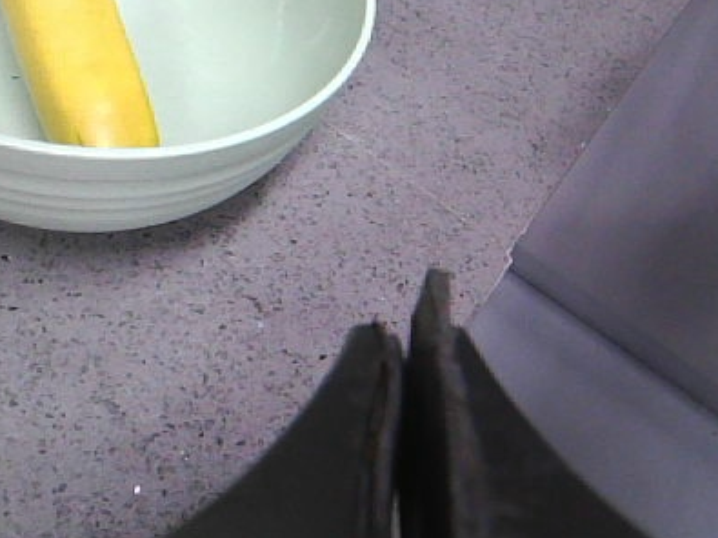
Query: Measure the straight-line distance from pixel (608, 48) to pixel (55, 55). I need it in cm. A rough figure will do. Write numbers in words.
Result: Thirty-two centimetres
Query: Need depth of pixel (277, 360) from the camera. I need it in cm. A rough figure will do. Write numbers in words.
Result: Thirty-four centimetres
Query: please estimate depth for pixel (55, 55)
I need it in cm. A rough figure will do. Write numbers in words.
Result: Thirty-three centimetres
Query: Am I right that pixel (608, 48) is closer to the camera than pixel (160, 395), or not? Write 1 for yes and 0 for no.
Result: 0
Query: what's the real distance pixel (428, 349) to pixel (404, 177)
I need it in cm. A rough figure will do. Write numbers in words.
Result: Twenty-nine centimetres
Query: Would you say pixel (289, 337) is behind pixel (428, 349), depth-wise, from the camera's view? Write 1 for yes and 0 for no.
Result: 1
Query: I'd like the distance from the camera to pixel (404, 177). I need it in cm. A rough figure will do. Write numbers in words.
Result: Forty-one centimetres
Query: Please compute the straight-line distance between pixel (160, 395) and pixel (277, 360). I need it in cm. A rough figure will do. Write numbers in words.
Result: Four centimetres
